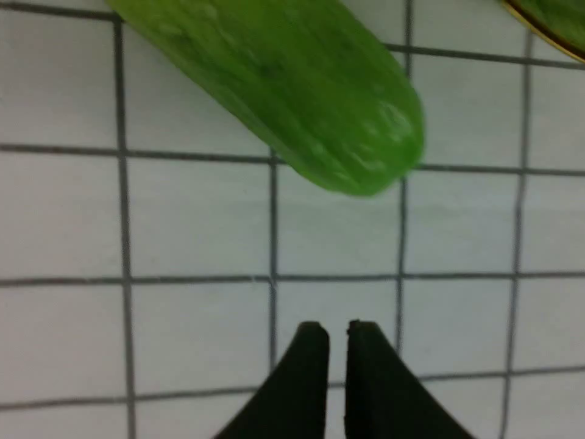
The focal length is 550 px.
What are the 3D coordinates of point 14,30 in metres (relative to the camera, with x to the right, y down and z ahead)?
(-0.082, -0.056, 0.170)

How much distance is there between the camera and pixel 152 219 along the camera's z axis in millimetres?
188

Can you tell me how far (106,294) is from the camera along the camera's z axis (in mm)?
191

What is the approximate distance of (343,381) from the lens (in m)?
0.217

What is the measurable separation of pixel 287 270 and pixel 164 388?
0.061m

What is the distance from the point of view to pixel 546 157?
0.216m

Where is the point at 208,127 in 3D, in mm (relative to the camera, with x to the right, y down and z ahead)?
(-28, -31, 186)

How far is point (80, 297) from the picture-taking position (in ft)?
0.622

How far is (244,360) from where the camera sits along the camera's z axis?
206mm

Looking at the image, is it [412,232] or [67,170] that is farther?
[412,232]

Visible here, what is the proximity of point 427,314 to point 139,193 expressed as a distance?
4.69 inches

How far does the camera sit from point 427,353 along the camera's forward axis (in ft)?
0.727

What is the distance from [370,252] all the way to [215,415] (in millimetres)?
84

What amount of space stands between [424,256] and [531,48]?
90 mm

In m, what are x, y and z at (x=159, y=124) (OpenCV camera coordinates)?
(-0.043, -0.031, 0.183)

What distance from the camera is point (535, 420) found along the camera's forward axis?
0.237 m

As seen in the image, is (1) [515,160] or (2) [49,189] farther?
(1) [515,160]

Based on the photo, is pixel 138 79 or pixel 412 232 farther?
pixel 412 232

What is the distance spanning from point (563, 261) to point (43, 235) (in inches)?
7.77

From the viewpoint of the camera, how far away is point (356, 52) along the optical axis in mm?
157

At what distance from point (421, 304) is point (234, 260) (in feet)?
0.253
